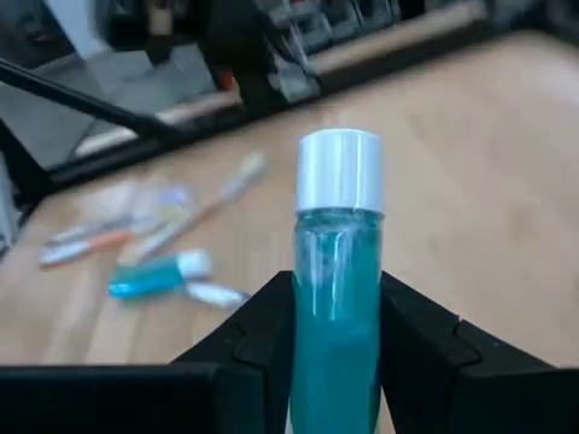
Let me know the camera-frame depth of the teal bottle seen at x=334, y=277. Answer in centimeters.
The teal bottle seen at x=334, y=277 is at a depth of 8.2 centimeters.
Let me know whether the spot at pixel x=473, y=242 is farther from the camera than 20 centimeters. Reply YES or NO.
YES
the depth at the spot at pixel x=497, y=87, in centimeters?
In camera coordinates, the spot at pixel x=497, y=87 has a depth of 42.2 centimeters.
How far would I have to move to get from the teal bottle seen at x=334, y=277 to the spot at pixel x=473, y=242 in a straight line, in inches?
The distance separating the teal bottle seen at x=334, y=277 and the spot at pixel x=473, y=242 is roughly 9.0 inches.
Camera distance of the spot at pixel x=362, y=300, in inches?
Along the camera's viewing axis, the spot at pixel x=362, y=300 is 3.2 inches out.
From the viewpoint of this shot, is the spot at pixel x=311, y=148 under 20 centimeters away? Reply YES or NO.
YES
